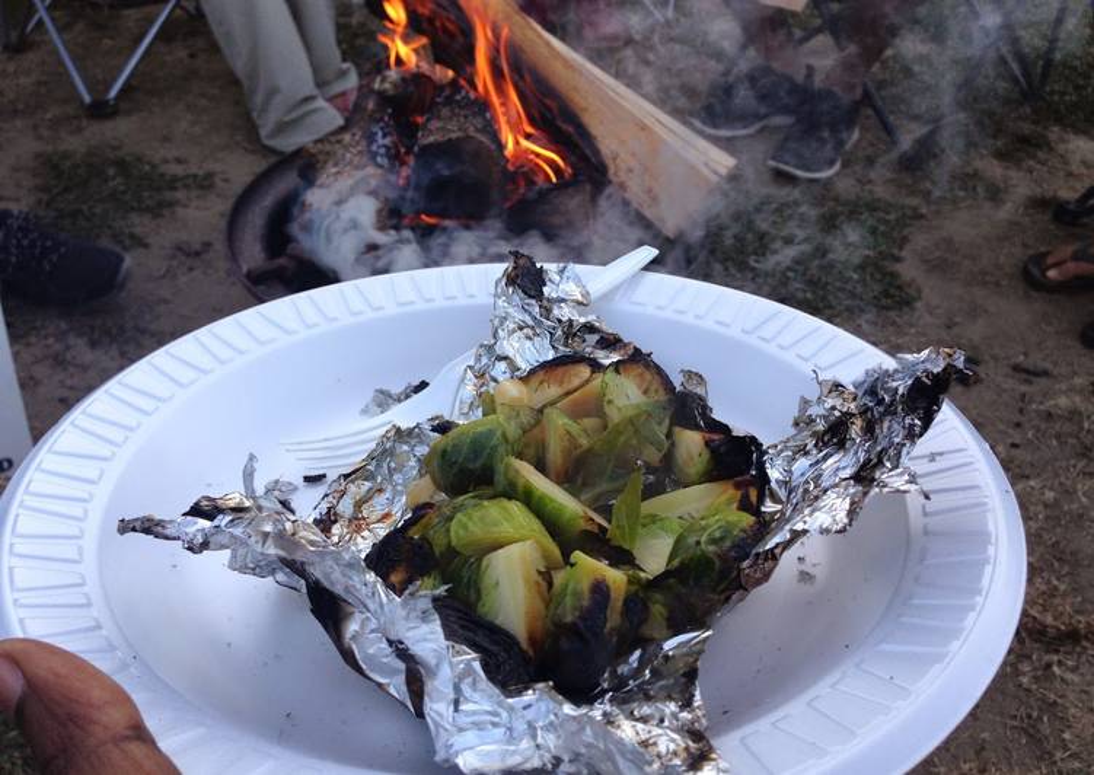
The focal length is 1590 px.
Need the closer of the white plastic fork and the brussels sprout at (x=583, y=624) to the camera. The brussels sprout
Between the white plastic fork at (x=439, y=388) and the brussels sprout at (x=583, y=624), how far is it in inches? 4.5 inches
distance from camera to point (x=654, y=612) in inches? 15.0 inches
Which of the two, point (x=66, y=450) or point (x=456, y=146), is further from the camera? Point (x=456, y=146)
